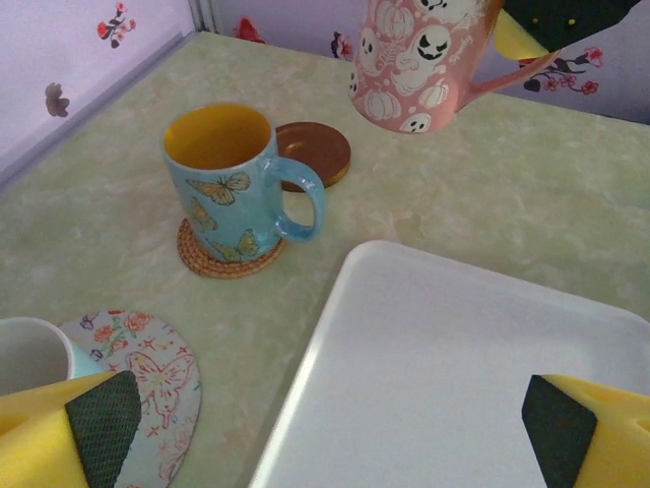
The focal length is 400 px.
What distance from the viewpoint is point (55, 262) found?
0.374m

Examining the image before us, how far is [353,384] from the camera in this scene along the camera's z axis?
0.305 meters

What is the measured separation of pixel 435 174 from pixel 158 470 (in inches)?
14.91

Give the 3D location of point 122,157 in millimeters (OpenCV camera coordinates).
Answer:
(-237, -101, 464)

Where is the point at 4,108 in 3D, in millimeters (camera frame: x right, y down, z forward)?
(-356, -150, 440)

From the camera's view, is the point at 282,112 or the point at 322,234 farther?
the point at 282,112

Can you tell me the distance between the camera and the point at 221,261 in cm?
36.9

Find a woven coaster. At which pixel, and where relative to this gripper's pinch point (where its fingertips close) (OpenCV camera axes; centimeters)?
(204,259), offset (-11.3, -1.5, 27.6)

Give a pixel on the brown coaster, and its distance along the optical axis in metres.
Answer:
[317,153], 0.458 metres

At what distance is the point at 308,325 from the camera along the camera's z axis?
338 mm

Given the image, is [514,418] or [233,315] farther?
[233,315]

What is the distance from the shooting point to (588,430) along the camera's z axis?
0.075 metres

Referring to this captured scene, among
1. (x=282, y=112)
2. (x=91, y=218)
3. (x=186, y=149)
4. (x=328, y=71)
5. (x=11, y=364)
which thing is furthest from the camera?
(x=328, y=71)

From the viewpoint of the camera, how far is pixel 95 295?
353 millimetres

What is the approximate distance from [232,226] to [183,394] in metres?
0.134

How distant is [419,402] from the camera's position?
0.298 m

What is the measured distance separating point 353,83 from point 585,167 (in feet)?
1.069

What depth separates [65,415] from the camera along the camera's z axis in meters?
0.072

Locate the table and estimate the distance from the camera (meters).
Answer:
(528, 194), 0.432 meters

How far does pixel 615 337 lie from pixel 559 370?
6.2 centimetres
